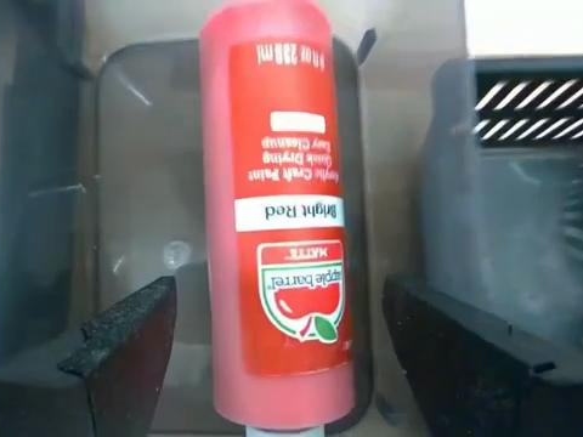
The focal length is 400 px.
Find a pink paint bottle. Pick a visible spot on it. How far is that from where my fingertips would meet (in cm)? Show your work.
Where the fingertips would meet: pixel (281, 291), depth ≈ 11.0 cm
Pink paint bottle: pixel (272, 177), depth ≈ 10.3 cm
Ahead = object depth - fingertip depth = 10.3 - 11.0 = -0.7 cm
Right of the fingertips ≈ -0.3 cm
Down from the fingertips ≈ -3.1 cm
Distance = sqrt(ahead^2 + right^2 + down^2) = sqrt((-0.7)^2 + (-0.3)^2 + (-3.1)^2) = 3.2 cm
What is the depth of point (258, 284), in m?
0.101
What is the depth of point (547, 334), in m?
0.154
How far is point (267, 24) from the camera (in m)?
0.107
